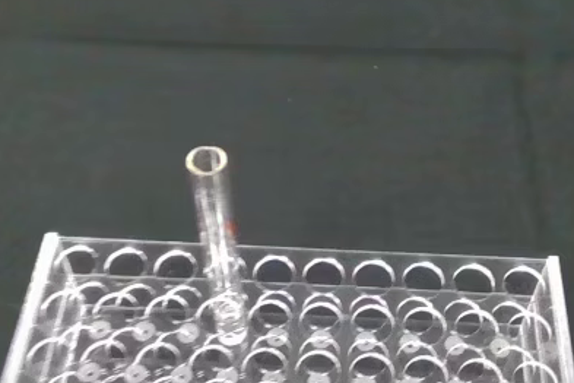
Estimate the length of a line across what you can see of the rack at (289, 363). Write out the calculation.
True span ≈ 25.1 cm
Opposite edges: (25, 294), (568, 320)
Apparent span = √((568 - 25)² + (320 - 294)²) = 544 px
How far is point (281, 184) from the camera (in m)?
0.553
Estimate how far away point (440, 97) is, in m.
0.601
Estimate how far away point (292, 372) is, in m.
0.459
